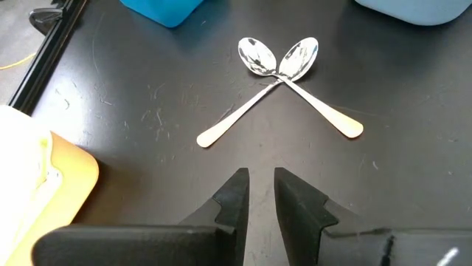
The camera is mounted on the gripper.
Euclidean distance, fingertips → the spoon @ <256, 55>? About 8.0 inches
